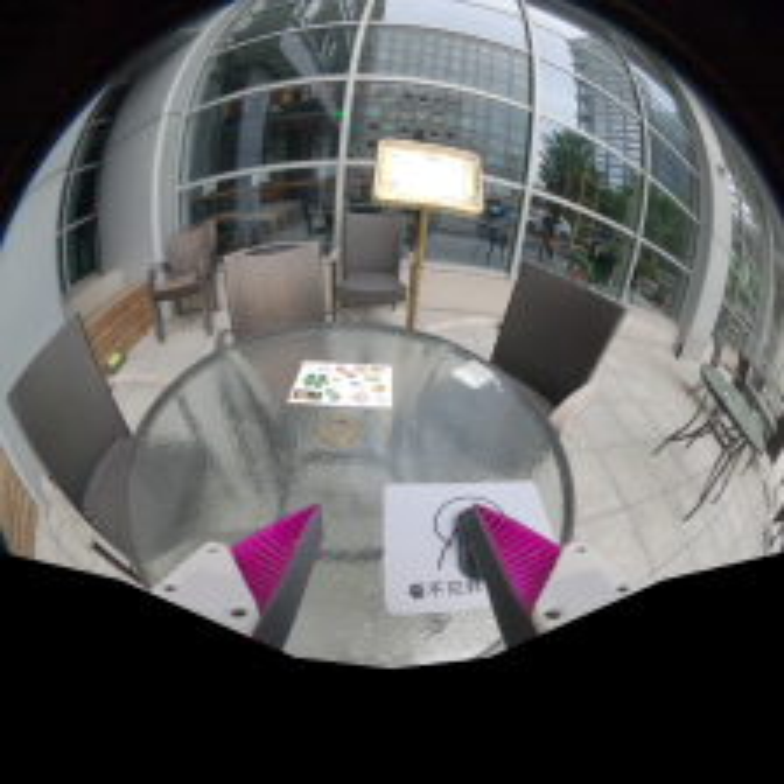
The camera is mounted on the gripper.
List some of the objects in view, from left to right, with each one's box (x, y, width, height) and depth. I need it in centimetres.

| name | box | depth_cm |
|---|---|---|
| brown wicker chair | [147, 220, 70, 123] | 230.6 |
| brown wicker chair | [217, 242, 109, 108] | 134.7 |
| brown wicker chair | [332, 214, 74, 94] | 236.3 |
| gold sign stand | [371, 140, 112, 189] | 96.1 |
| white mouse pad | [385, 483, 171, 133] | 42.7 |
| black computer mouse | [452, 508, 31, 73] | 37.2 |
| brown wicker chair | [490, 262, 136, 154] | 113.9 |

